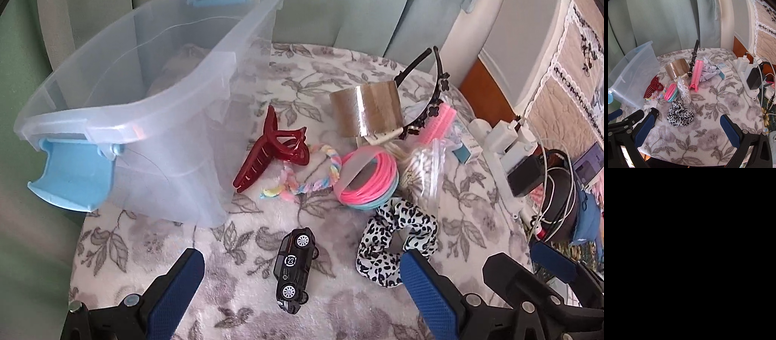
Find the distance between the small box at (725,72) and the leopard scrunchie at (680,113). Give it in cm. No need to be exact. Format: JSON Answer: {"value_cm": 21}
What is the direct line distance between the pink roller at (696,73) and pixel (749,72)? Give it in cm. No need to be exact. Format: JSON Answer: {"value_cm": 18}
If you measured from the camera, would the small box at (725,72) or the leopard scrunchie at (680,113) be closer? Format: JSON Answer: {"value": "leopard scrunchie"}
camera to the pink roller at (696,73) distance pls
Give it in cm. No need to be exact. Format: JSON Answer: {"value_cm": 25}
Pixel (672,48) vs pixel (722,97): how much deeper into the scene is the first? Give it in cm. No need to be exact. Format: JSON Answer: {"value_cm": 22}
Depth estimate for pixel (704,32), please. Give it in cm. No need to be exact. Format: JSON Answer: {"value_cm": 37}
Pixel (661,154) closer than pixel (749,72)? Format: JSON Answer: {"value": true}
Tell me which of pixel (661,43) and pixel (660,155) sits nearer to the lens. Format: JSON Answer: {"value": "pixel (660,155)"}
